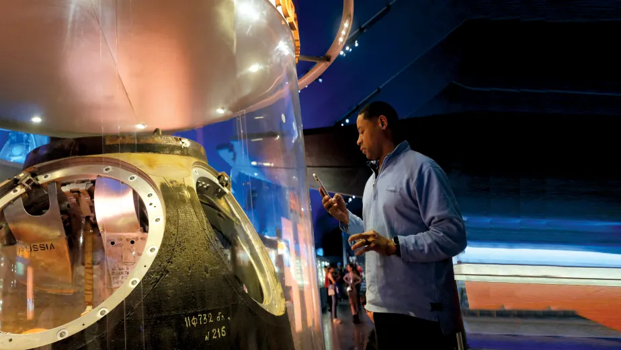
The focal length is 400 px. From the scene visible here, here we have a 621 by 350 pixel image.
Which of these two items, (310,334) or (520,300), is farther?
(520,300)

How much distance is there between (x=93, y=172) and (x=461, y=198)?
16.8 feet

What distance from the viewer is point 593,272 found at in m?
4.94

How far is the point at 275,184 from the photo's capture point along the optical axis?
4.82ft

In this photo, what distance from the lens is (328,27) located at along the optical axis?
546cm

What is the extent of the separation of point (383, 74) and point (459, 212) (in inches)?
246

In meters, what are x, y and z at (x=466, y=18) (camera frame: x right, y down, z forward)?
(2.26, -2.26, 5.72)

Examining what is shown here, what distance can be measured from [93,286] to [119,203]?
401 mm

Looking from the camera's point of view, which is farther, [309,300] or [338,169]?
[338,169]

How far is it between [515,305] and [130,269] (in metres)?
5.34

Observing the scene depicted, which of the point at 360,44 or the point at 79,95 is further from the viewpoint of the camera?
the point at 360,44

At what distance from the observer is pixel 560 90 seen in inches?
226

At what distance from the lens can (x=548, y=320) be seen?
214 inches

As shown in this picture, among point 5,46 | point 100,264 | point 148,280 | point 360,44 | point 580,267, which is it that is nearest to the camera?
point 148,280

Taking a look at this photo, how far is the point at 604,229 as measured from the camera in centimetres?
546

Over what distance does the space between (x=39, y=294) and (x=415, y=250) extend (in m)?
1.35

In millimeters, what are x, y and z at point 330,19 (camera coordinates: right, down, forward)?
(280, -2112, 5402)

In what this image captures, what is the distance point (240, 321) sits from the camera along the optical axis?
3.98 ft

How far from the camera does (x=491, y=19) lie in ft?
18.1

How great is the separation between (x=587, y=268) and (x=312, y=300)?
4.95 m

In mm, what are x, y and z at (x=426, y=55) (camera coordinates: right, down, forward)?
(2062, -2122, 7047)

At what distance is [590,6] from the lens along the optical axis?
14.5 ft

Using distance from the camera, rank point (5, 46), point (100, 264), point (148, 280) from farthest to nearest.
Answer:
point (100, 264) → point (5, 46) → point (148, 280)
